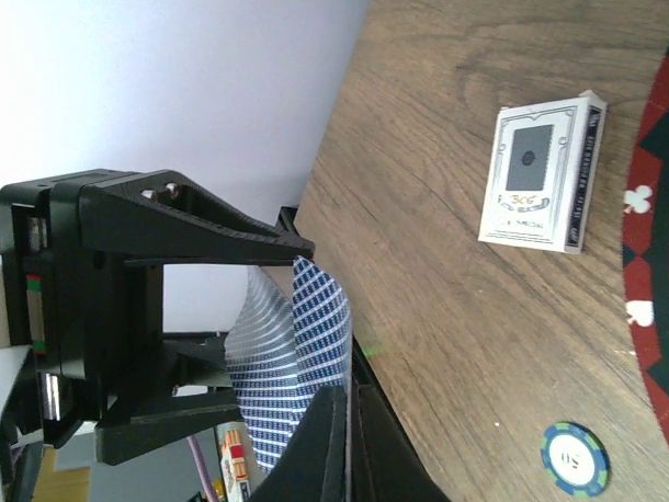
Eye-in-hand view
- Is pixel (x=445, y=378) nearer to the camera than pixel (x=162, y=79), or the other way round?
- Pixel (x=445, y=378).
- Is pixel (x=571, y=402) nearer to the camera than pixel (x=270, y=104), or the other way round?
- Pixel (x=571, y=402).
- Is pixel (x=194, y=269) nearer to the camera than pixel (x=535, y=201), or the other way round?
- Pixel (x=535, y=201).
- From the camera, how far is pixel (x=500, y=239)?
- 282 mm.
- How far is pixel (x=500, y=239) to pixel (x=445, y=378)?
- 127 mm.
- Can you measure pixel (x=162, y=79) to pixel (x=571, y=402)?
- 542 mm.
